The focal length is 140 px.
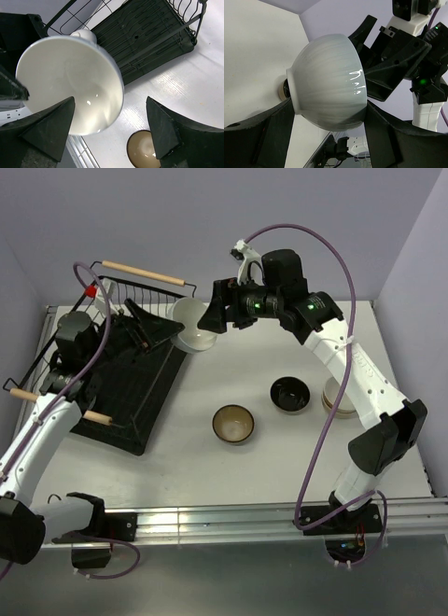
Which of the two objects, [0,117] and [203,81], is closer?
[203,81]

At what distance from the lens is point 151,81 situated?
0.471m

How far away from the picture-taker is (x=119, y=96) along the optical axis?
143mm

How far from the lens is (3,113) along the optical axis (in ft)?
1.484

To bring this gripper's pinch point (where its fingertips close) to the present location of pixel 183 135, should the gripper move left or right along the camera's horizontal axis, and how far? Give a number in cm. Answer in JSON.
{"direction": "right", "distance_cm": 3.9}

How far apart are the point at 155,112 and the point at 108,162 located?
45.7 cm

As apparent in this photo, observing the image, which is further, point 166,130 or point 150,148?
point 150,148

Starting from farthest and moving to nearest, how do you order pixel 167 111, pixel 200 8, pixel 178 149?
1. pixel 200 8
2. pixel 167 111
3. pixel 178 149

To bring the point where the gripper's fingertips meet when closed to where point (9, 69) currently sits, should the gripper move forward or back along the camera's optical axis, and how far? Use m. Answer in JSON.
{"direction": "forward", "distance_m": 0.044}

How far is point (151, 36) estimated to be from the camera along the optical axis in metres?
0.477

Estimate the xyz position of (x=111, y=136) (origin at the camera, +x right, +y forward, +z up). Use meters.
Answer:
(-0.014, 0.503, -0.194)

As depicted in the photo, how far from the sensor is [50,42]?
12.7 cm

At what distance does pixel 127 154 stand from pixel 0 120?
1.366ft

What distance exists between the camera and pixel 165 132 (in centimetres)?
9.2

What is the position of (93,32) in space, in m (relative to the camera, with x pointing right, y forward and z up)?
(-0.092, 0.595, 0.217)

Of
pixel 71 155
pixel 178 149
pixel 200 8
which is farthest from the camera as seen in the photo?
pixel 71 155

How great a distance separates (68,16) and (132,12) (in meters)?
0.254

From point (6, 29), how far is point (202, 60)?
469mm

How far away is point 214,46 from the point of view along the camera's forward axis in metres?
0.401

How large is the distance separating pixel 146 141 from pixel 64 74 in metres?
0.366

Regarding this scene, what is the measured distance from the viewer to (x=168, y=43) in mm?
440

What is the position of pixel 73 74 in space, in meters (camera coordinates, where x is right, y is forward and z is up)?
(-0.048, 0.160, 0.010)

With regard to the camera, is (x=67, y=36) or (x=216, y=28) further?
(x=216, y=28)

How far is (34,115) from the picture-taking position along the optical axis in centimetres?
9.4

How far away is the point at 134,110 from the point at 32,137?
42.6cm

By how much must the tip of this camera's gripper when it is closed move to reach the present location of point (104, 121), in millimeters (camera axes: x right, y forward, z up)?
(-7, 13, -27)

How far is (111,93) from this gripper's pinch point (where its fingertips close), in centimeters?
0.7
